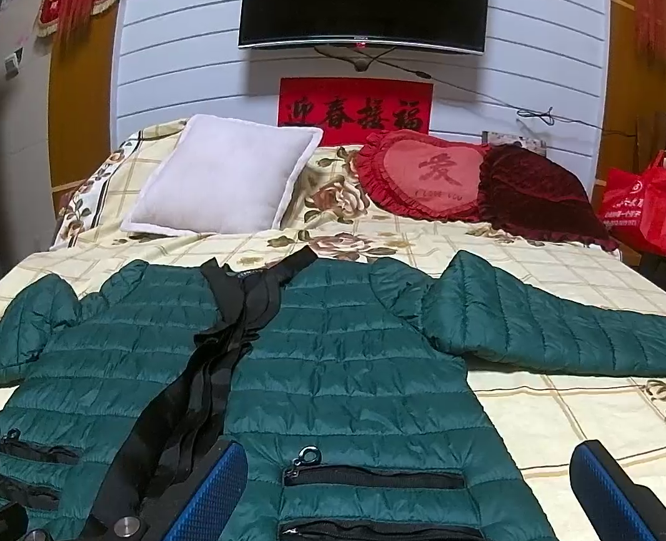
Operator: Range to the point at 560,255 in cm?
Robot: About 73.3 centimeters
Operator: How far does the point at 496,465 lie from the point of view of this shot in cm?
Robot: About 21.2 centimeters
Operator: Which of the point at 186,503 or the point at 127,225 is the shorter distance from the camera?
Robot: The point at 186,503
